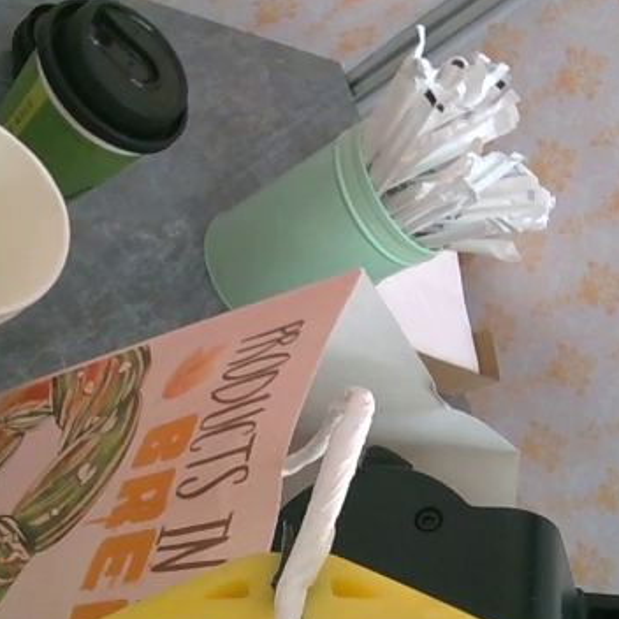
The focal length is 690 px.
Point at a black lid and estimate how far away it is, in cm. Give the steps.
Position in the image: (115, 72)
Edges: (62, 2), (169, 145)
Size in pixels = √((169 - 62)² + (145 - 2)²) = 179 px
Real size ≈ 8.9 cm
Depth = focal length × real size / size in pixels = 690 × 8.9 / 179 = 34.3 cm
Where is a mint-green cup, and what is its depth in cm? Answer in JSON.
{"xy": [317, 225], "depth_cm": 46.3}
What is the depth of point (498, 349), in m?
0.799
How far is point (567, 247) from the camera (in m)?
0.739
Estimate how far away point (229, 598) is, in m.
0.077
